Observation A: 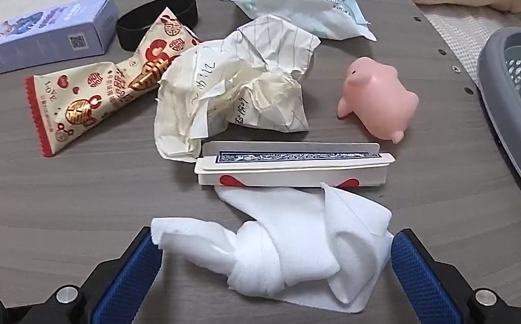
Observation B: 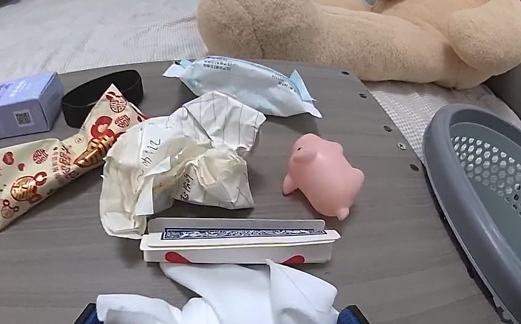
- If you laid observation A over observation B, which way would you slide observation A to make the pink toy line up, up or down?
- Down.
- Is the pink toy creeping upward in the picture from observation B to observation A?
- Yes.
